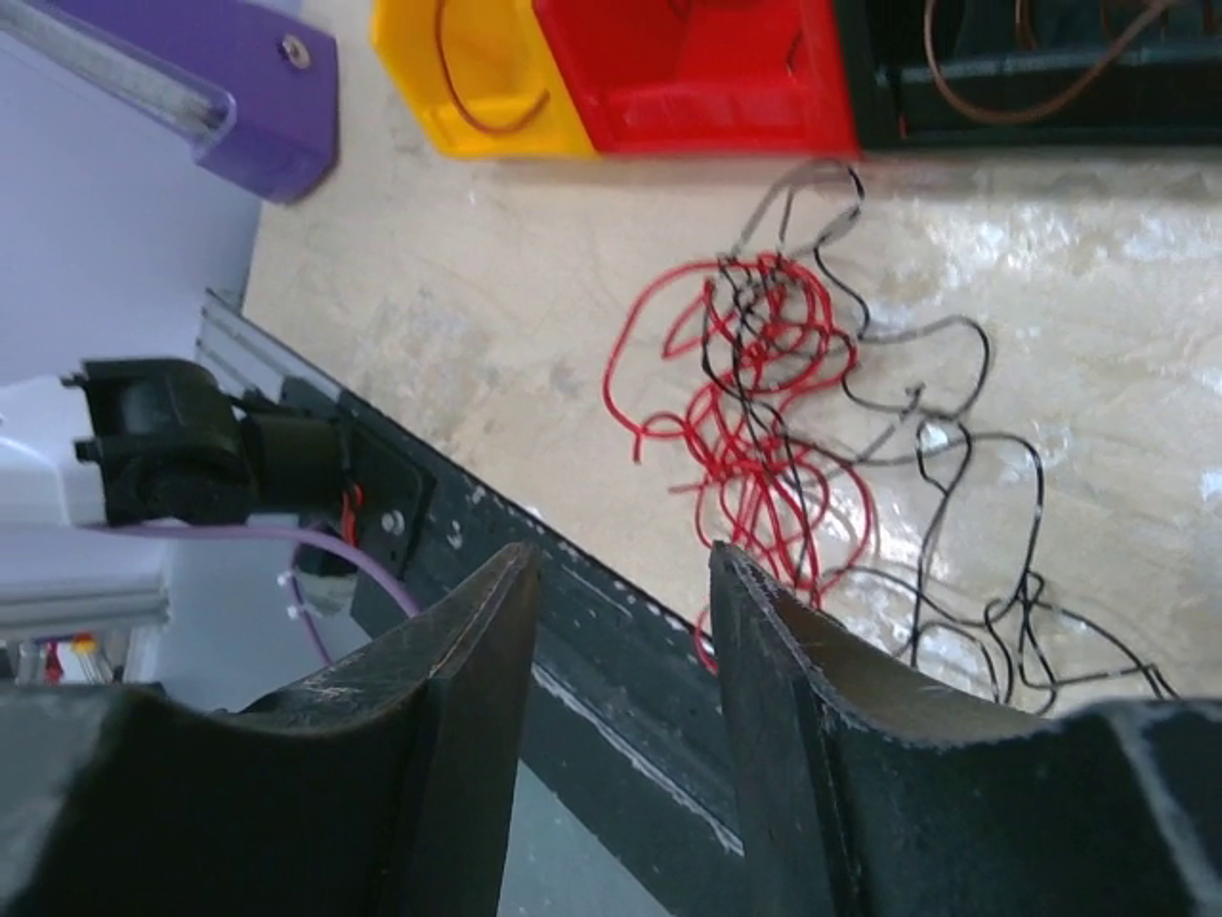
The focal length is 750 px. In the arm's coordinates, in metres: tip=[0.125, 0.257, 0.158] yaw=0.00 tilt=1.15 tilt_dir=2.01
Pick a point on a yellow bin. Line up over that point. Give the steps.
Yellow bin: at (468, 62)
Spot straight below the gripper: (913, 553)
Gap right in the picture ~ -0.200 m
Gap up in the picture ~ 0.246 m
Picture right, in the arm's axes = (cos(yaw), sin(yaw)) = (cos(0.00), sin(0.00)) = (1.000, 0.000)
Picture up, in the arm's axes = (-sin(yaw), cos(yaw)) = (0.000, 1.000)
Move = gap right * picture right + gap up * picture up = -0.200 * (1.000, 0.000) + 0.246 * (0.000, 1.000) = (-0.200, 0.246) m
Target = tip + move = (0.125, 0.257) + (-0.200, 0.246) = (-0.075, 0.503) m
Distance to move = sqrt((-0.200)**2 + 0.246**2) = 0.317 m
Lined up before the move (within 0.02 m)? 0.317 >= 0.02, so no
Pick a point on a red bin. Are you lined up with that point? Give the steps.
Red bin: at (684, 65)
Spot straight below the gripper: (913, 553)
Gap right in the picture ~ -0.087 m
Gap up in the picture ~ 0.209 m
Picture right, in the arm's axes = (cos(yaw), sin(yaw)) = (cos(0.00), sin(0.00)) = (1.000, 0.000)
Picture up, in the arm's axes = (-sin(yaw), cos(yaw)) = (0.000, 1.000)
Move = gap right * picture right + gap up * picture up = -0.087 * (1.000, 0.000) + 0.209 * (0.000, 1.000) = (-0.087, 0.209) m
Target = tip + move = (0.125, 0.257) + (-0.087, 0.209) = (0.038, 0.466) m
Distance to move = sqrt((-0.087)**2 + 0.209**2) = 0.226 m
Lined up (within 0.02 m)? 0.226 >= 0.02, so no
